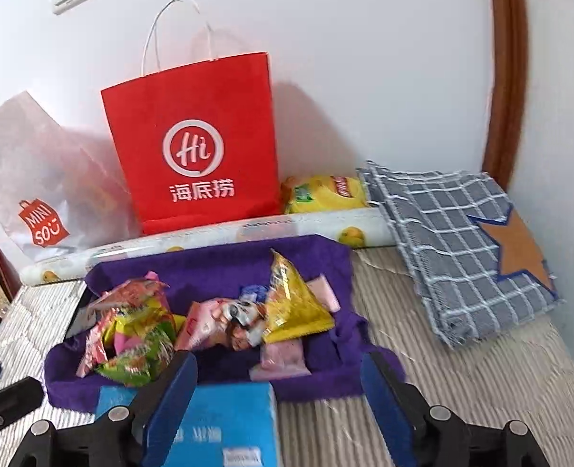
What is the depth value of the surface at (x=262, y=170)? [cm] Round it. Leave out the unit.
40
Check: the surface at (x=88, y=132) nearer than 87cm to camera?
yes
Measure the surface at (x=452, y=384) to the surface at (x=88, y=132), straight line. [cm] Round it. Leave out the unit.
68
